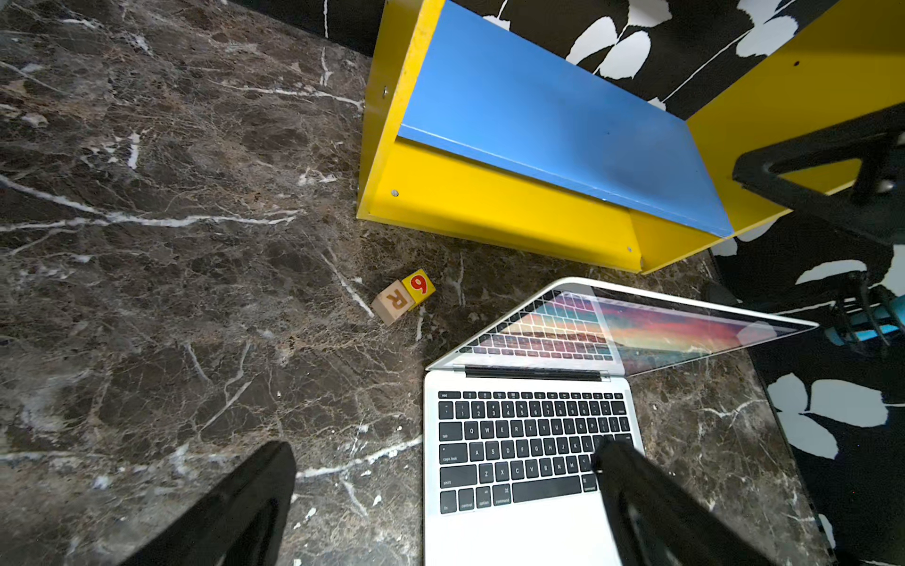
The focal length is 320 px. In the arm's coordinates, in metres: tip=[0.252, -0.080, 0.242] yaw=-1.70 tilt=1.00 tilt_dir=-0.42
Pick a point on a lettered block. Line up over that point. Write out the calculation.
Lettered block: at (401, 297)
Spot straight below the gripper: (338, 448)
Offset right in the image ≈ 0.039 m
Offset up in the image ≈ 0.131 m
Image right, in the arm's axes = (cos(yaw), sin(yaw)) = (cos(-1.70), sin(-1.70)) = (-0.129, -0.992)
Image up, in the arm's axes = (-sin(yaw), cos(yaw)) = (0.992, -0.129)
Move = offset right × image right + offset up × image up = 0.039 × (-0.129, -0.992) + 0.131 × (0.992, -0.129) = (0.125, -0.056) m
Target = tip + move = (0.252, -0.080) + (0.125, -0.056) = (0.377, -0.136) m
Distance to move = √(0.125² + (-0.056)²) = 0.137 m
Lined up before the move (within 0.02 m)? 0.137 ≥ 0.02, so no
